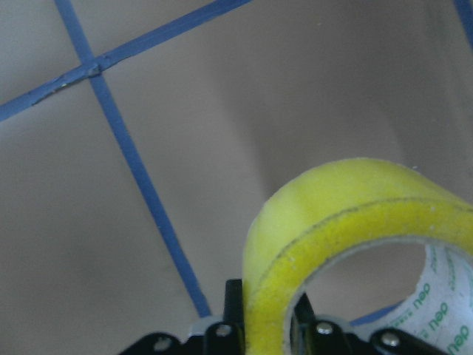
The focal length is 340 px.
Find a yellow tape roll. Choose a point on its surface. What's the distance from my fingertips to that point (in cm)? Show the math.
Where the fingertips would meet: at (263, 302), depth: about 16.0 cm
Yellow tape roll: at (344, 205), depth: about 11.5 cm
Forward = object depth - fingertip depth = 11.5 - 16.0 = -4.5 cm
Right of the fingertips: about 2.4 cm
Down from the fingertips: about -4.9 cm
Straight-line distance = sqrt(forward^2 + right^2 + down^2) = sqrt((-4.5)^2 + 2.4^2 + (-4.9)^2) = 7.1 cm
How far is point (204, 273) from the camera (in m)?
0.23
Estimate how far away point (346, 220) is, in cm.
11.2
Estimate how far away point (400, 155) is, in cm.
21.9
